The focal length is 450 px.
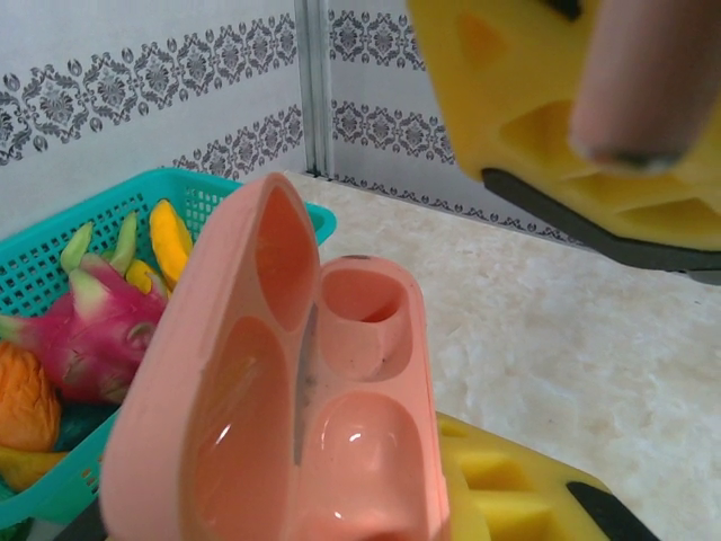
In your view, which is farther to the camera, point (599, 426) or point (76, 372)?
point (599, 426)

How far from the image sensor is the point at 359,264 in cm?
8.5

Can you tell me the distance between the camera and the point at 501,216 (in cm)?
69.7

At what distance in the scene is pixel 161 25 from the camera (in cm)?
48.7

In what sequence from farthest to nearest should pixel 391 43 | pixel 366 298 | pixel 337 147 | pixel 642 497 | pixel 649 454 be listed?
pixel 337 147, pixel 391 43, pixel 649 454, pixel 642 497, pixel 366 298

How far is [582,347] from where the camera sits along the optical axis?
0.441m

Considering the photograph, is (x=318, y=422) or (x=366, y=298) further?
(x=366, y=298)

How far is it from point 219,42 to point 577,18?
2.045 ft

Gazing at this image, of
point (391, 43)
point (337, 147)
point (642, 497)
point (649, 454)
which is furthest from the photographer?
point (337, 147)

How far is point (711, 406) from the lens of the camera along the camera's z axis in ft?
1.260

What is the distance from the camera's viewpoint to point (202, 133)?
58.1cm

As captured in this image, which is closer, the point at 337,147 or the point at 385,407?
the point at 385,407

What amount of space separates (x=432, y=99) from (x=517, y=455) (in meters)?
0.662

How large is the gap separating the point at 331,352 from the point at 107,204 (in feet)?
1.609

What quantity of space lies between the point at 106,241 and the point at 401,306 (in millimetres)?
490

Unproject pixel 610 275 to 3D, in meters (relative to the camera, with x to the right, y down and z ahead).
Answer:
(0.310, 0.002, 0.530)

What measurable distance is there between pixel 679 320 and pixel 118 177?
0.636 meters

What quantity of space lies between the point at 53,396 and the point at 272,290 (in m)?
0.367

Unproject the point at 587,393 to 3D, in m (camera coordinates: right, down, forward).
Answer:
(0.212, 0.108, 0.397)

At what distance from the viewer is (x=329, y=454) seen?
0.200 ft

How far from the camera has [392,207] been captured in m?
0.662

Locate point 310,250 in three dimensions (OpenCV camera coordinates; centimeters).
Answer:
(-0.8, -0.4, 8.1)

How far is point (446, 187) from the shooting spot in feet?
2.364
